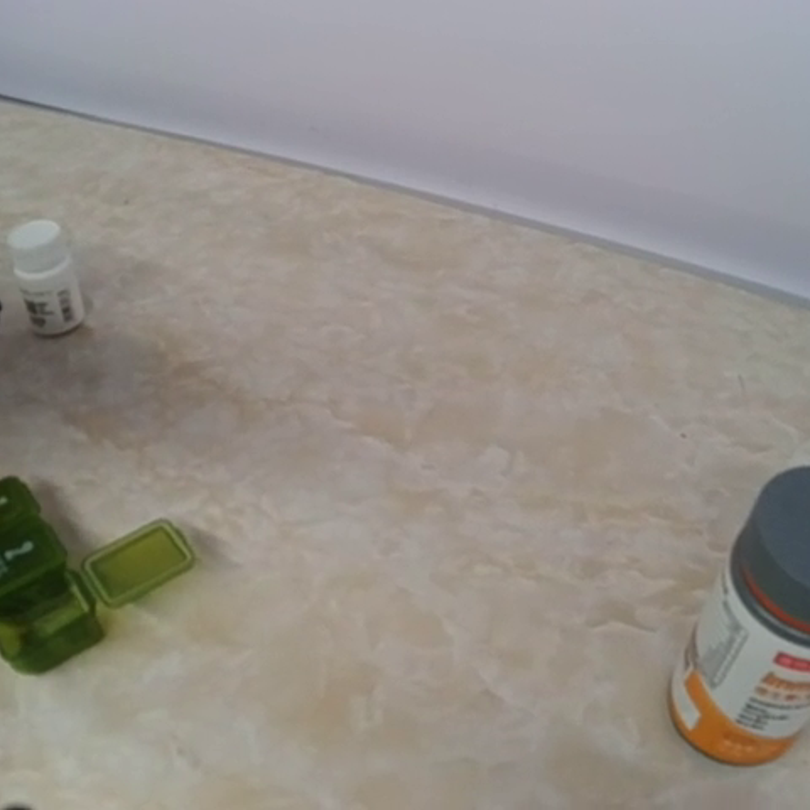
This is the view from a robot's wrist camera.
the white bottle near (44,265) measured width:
3.2 centimeters
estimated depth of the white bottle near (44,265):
43.3 centimeters
